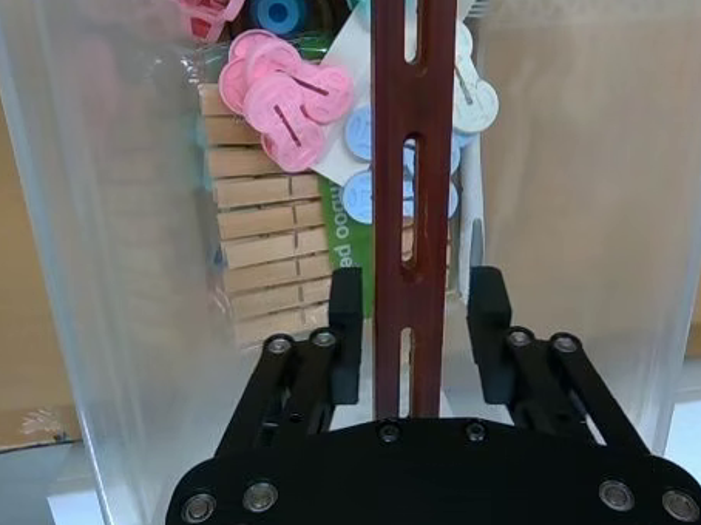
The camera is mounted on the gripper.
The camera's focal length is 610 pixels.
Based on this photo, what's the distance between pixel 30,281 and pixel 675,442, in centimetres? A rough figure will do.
Around 40 centimetres.
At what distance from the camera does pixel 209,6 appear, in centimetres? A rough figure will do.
Around 25 centimetres.
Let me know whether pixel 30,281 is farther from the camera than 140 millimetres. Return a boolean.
True
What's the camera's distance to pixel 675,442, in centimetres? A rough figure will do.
Around 39 centimetres.
